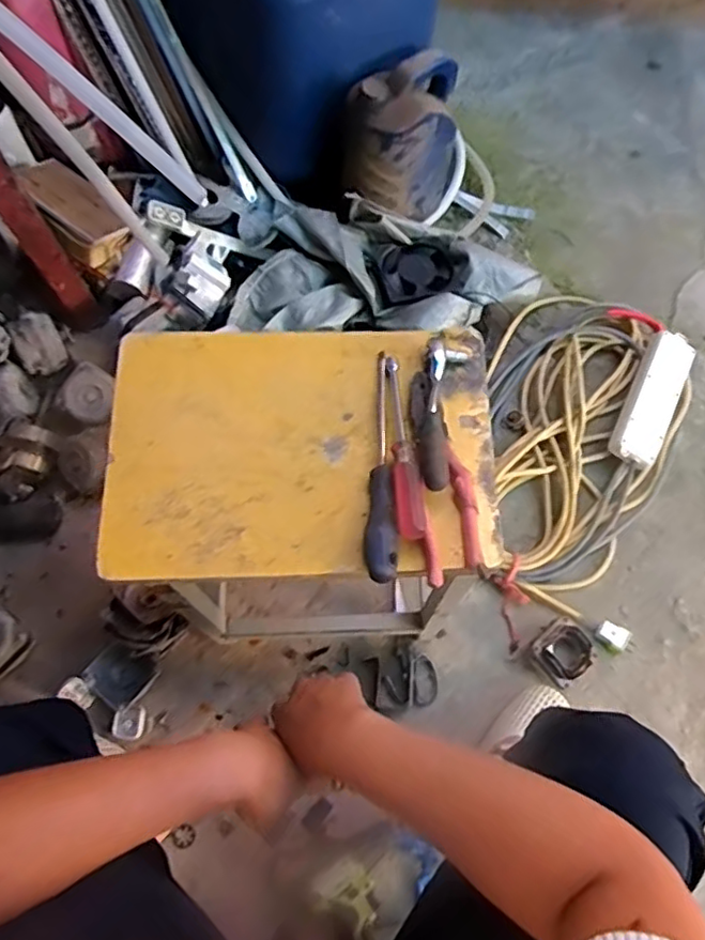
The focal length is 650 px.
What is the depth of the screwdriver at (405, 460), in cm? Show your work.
Opposite edges: (390, 357), (413, 541)
Actual size across the view ~ 16.1 cm
Size in pixels = sqrt((413 - 390)**2 + (541 - 357)**2) = 185 px
Distance = focal length * actual size / size in pixels = 650 * 16.1 / 185 = 56.6 cm
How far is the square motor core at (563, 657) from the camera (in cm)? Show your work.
Opposite edges: (582, 627), (538, 672)
Actual size across the view ~ 9.3 cm
Size in pixels = sqrt((582 - 538)**2 + (672 - 627)**2) = 63 px
Distance = focal length * actual size / size in pixels = 650 * 9.3 / 63 = 96.0 cm
